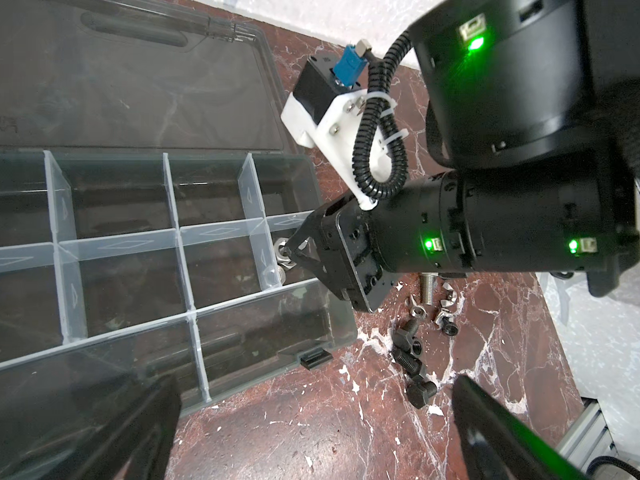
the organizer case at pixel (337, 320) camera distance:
31 centimeters
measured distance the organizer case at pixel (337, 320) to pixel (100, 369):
22 centimeters
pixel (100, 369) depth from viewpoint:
21 centimeters
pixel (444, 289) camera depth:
43 centimeters
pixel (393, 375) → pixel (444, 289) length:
16 centimeters
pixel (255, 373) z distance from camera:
26 centimeters
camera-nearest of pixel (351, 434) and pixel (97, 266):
pixel (97, 266)
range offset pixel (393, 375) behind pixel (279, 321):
5 centimeters
